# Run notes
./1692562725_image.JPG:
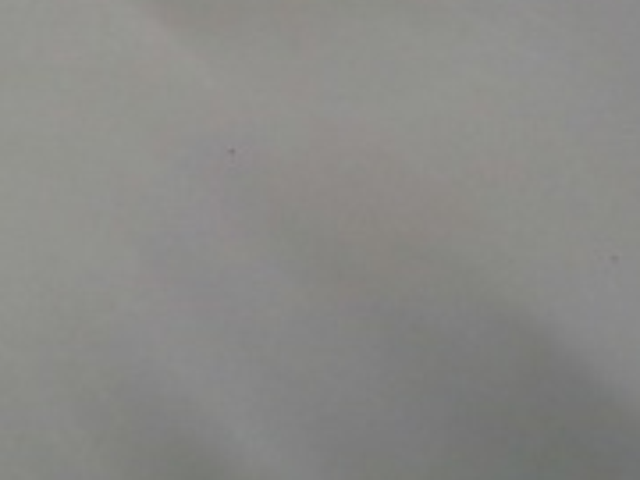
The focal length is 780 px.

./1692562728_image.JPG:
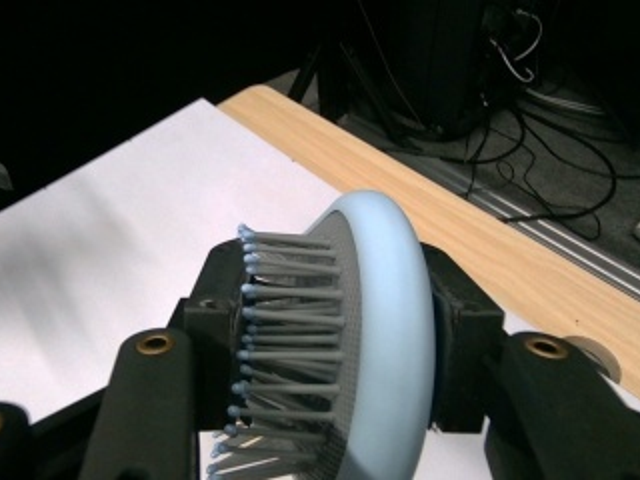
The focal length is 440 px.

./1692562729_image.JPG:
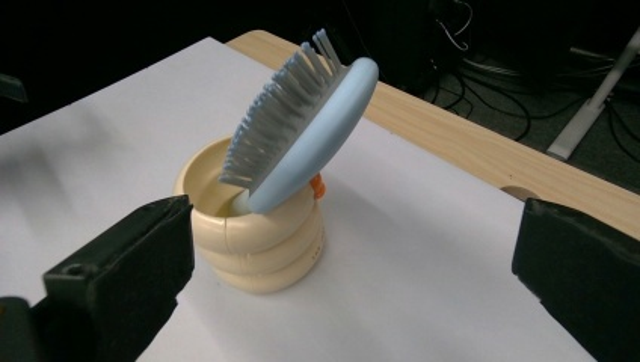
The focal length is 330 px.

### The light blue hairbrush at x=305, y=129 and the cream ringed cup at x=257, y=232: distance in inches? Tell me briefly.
approx 3.5 in

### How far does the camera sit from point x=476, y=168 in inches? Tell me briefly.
Point x=476, y=168 sits about 14.3 in away.

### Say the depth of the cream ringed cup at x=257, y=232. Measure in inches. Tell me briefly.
The cream ringed cup at x=257, y=232 sits about 8.1 in away.

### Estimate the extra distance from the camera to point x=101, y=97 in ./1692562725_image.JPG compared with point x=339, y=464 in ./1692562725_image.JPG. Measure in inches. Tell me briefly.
2.3 in farther.

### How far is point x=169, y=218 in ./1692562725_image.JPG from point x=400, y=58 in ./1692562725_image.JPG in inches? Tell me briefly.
Roughly 3.5 in.

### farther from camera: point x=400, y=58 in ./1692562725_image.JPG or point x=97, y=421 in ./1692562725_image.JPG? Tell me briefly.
Point x=400, y=58 in ./1692562725_image.JPG is more distant.

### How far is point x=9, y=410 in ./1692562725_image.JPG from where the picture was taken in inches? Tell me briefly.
Its depth is about 6.7 in.

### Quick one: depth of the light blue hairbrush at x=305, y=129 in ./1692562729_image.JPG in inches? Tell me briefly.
It's 5.7 in away.

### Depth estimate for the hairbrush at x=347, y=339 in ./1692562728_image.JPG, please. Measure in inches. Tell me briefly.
3.2 in, roughly.

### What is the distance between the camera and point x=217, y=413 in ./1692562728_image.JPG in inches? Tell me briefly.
2.9 in from the camera.

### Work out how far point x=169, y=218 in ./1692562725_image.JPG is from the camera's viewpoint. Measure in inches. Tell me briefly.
Its depth is about 8.0 in.

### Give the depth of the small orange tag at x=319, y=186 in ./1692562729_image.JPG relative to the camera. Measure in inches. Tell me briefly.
Somewhere near 9.0 in.

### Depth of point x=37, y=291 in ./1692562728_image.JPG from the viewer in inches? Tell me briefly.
The depth is 16.8 in.

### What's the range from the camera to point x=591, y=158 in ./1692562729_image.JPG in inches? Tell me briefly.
Estimated at 47.0 in.

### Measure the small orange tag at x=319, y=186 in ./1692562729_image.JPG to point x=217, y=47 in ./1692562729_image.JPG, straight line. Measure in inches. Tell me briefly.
Best guess: 17.3 in.

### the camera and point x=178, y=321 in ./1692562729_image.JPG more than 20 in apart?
No.

